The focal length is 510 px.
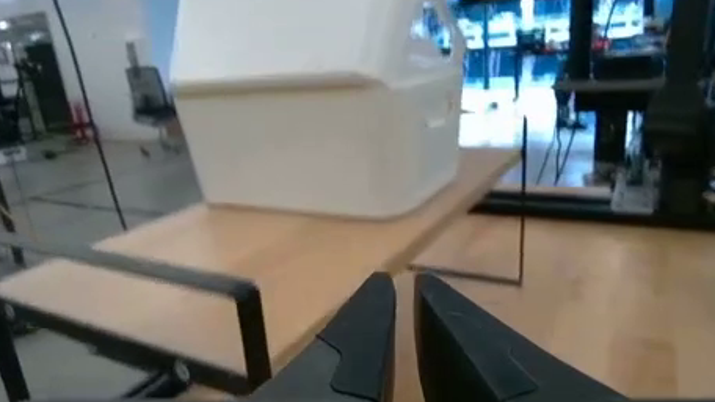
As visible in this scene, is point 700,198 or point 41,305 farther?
point 700,198

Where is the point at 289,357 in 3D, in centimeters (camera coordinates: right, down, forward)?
(-2.6, 6.0, 19.3)

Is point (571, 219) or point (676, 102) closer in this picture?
point (676, 102)

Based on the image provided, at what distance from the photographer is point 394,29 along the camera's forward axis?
0.285m

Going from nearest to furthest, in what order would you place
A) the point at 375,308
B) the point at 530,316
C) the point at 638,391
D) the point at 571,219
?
the point at 375,308 → the point at 638,391 → the point at 530,316 → the point at 571,219

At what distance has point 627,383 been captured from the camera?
374 millimetres

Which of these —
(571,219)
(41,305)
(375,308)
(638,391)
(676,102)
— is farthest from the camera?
(571,219)

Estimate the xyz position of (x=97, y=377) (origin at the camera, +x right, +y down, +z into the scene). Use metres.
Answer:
(-1.016, 0.690, 1.945)

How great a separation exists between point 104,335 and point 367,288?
170 mm

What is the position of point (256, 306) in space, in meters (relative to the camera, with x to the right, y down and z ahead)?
(-0.034, 0.036, 0.170)

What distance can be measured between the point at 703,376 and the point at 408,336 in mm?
230

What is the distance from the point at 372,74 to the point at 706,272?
46.3cm

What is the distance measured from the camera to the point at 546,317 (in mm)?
473

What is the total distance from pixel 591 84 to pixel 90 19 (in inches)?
192.64

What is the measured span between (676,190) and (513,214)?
0.682ft

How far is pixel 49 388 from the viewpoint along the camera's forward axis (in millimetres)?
1899

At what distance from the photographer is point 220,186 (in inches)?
13.75

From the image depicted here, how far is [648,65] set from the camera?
1.061 meters

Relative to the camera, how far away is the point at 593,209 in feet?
2.277

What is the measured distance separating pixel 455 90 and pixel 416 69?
0.063 meters

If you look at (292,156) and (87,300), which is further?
(292,156)

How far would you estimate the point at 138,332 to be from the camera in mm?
213

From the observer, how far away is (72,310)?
23.8cm
